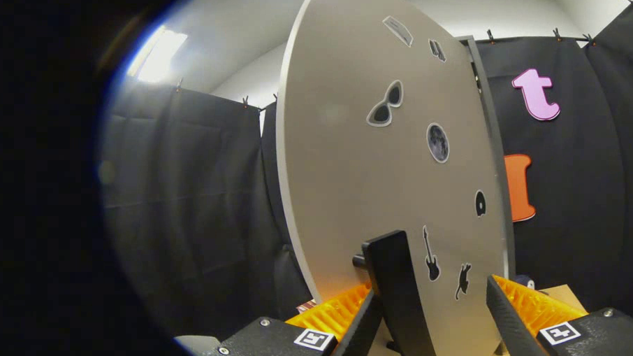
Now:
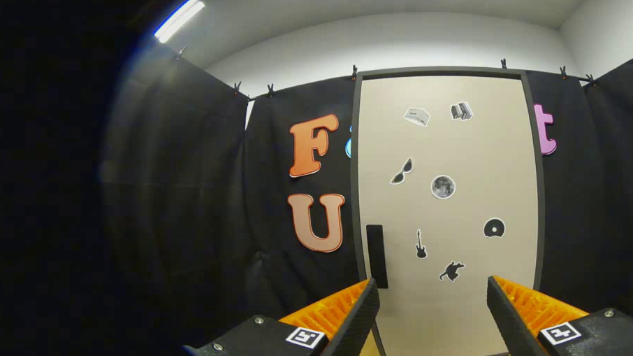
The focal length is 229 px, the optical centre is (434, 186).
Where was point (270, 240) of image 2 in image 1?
hidden
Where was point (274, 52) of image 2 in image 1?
[276, 63]
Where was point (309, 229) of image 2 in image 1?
hidden
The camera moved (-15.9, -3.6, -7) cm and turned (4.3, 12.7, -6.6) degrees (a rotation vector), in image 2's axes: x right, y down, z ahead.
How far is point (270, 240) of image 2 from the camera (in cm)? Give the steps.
In image 1: hidden, so can't triangulate
Estimated depth ≈ 84.9 cm
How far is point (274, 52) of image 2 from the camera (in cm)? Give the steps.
In image 1: (276, 63)
Lens distortion: too large to triangulate
Estimated depth ≈ 101.6 cm
